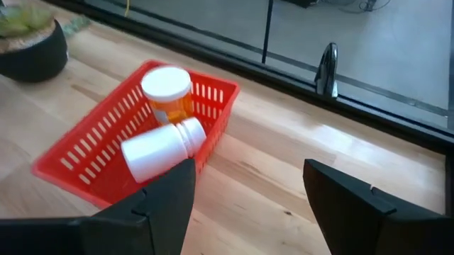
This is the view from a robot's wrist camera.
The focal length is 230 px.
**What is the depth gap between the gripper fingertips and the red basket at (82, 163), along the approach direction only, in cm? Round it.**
Looks like 8 cm.

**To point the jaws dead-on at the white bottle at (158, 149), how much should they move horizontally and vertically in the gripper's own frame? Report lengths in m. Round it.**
Move the gripper 0.07 m to the left and 0.03 m down.

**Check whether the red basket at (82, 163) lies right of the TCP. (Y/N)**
N

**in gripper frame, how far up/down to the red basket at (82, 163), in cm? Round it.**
The gripper's vertical error to the red basket at (82, 163), expressed in its own frame, is 5 cm down.

